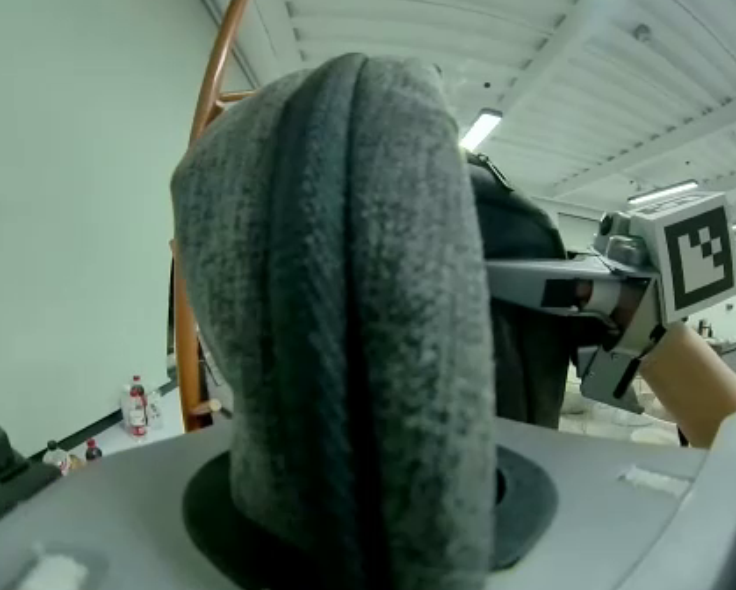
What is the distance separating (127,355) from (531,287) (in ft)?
4.499

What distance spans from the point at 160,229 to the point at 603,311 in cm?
145.3

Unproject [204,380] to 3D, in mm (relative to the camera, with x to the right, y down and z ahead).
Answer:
(-239, 129, 346)

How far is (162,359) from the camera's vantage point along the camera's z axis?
3.671ft

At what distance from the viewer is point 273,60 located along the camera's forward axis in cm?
137.8

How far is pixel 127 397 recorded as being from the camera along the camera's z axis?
0.832 metres

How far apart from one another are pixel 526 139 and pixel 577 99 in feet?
2.689

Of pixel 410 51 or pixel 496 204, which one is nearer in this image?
pixel 496 204

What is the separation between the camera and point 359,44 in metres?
1.479

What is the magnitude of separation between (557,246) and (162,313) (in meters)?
1.486

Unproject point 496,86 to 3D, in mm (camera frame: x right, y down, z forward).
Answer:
(1113, -1747, 1752)

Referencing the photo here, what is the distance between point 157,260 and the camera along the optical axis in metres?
1.025

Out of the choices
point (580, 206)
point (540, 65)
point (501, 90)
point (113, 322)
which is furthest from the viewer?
point (580, 206)

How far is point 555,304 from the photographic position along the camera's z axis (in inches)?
6.21

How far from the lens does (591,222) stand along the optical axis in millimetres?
3469

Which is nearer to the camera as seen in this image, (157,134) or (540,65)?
(157,134)

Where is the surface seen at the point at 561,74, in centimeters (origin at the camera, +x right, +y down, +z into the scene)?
(152.6, -167.1, 139.6)

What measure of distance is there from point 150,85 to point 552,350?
58.17 inches

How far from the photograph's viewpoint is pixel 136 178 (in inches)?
31.50

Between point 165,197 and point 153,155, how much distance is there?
0.682 ft

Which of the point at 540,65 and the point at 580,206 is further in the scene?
the point at 580,206

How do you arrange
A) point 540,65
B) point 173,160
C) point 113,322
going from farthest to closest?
1. point 540,65
2. point 173,160
3. point 113,322

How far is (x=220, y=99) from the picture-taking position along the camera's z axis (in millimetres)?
329
